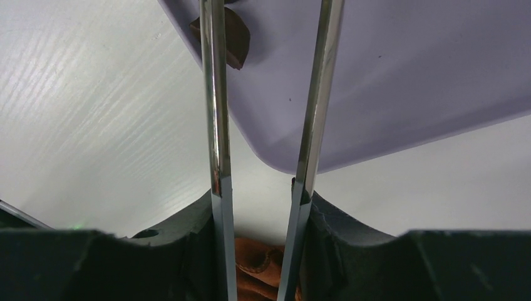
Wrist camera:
Question: How far forward of the tool tip is the lilac plastic tray at (432, 78), along the tool axis? Reply in plain English.
Answer: Only counting the approach direction, the lilac plastic tray at (432, 78) is forward of the fingertip plane by 1.5 inches.

Question: Q: lateral offset of the lilac plastic tray at (432, 78) from the end effector's fingertips. Reply in plain English.
Answer: Measured left/right from the fingertips, the lilac plastic tray at (432, 78) sits 3.6 inches to the right.

